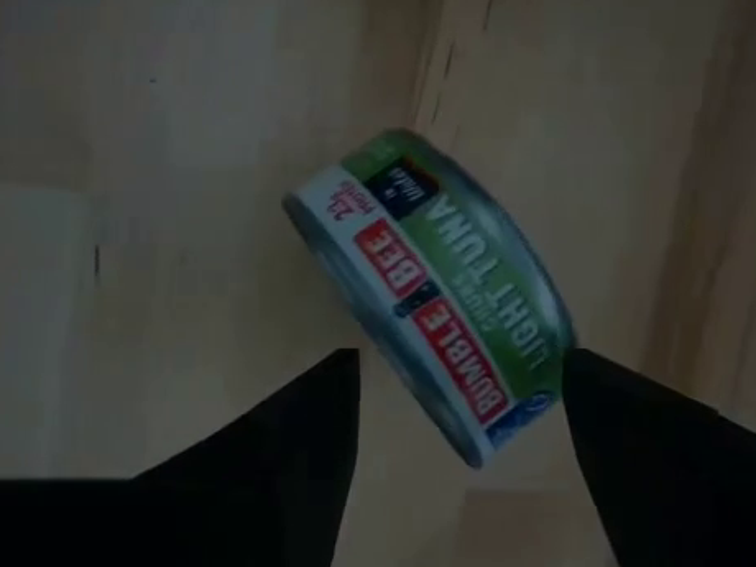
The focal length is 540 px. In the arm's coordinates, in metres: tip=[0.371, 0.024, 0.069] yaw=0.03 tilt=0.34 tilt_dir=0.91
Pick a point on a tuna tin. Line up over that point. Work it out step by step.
Tuna tin: at (418, 244)
Going straight down, the gripper lands at: (467, 369)
Error right in the picture ~ -0.012 m
Error up in the picture ~ 0.026 m
Picture right, in the arm's axes = (cos(yaw), sin(yaw)) = (cos(0.03), sin(0.03)) = (1.000, 0.030)
Picture up, in the arm's axes = (-sin(yaw), cos(yaw)) = (-0.030, 1.000)
Move = error right * picture right + error up * picture up = -0.012 * (1.000, 0.030) + 0.026 * (-0.030, 1.000) = (-0.013, 0.026) m
Target = tip + move = (0.371, 0.024) + (-0.013, 0.026) = (0.358, 0.050) m
Length of the move = sqrt((-0.013)**2 + 0.026**2) = 0.029 m
Lined up before the move (within 0.02 m)? 0.029 >= 0.02, so no
